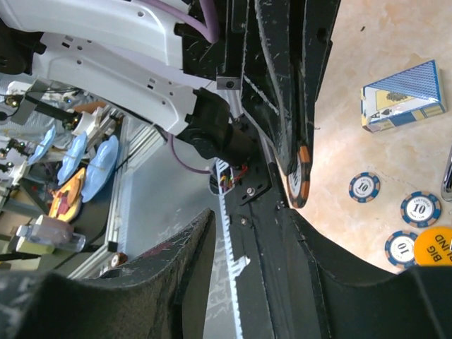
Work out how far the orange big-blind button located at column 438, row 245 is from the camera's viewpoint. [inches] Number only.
11.6
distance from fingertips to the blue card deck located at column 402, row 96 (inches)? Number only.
11.9
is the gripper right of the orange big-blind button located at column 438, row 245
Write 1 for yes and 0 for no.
0
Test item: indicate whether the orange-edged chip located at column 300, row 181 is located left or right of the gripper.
right
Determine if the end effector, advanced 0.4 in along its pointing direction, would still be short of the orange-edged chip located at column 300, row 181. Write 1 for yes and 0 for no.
1
